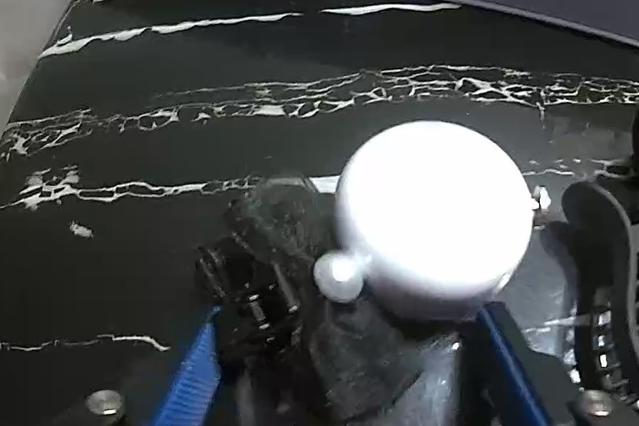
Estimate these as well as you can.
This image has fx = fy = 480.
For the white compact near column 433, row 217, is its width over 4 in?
No

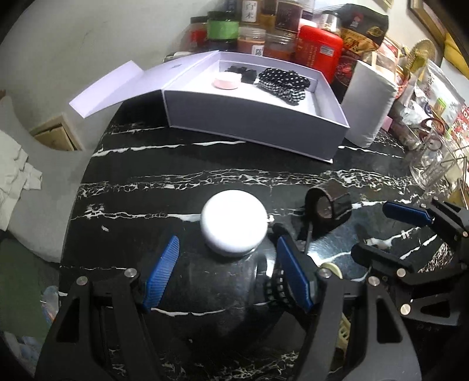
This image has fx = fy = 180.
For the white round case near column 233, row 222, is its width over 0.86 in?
Yes

